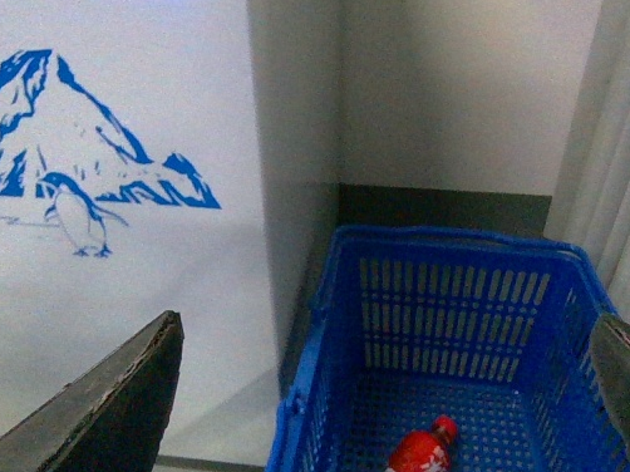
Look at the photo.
**Give me the range from the camera to the crate at (442, 314).**
The distance between the lens and the crate at (442, 314) is 70.4 centimeters.

**Give me the range from the camera to the spot at pixel (70, 256).**
The distance between the lens and the spot at pixel (70, 256) is 41.9 centimeters.

**Give me the range from the camera to the spot at pixel (354, 406).**
The distance between the lens and the spot at pixel (354, 406) is 72.5 centimeters.

